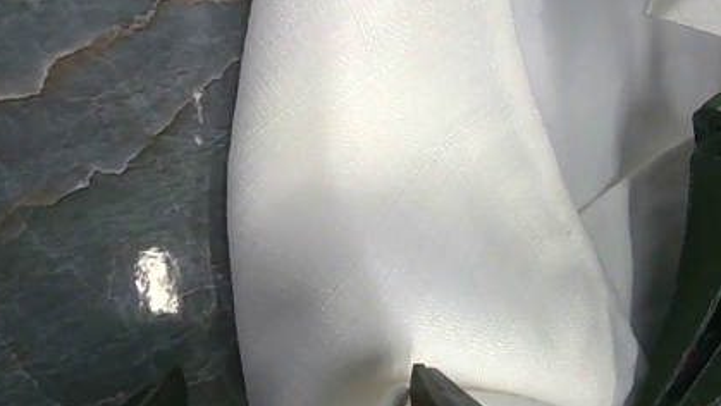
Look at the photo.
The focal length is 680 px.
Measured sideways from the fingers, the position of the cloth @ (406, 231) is 1 inch to the right.
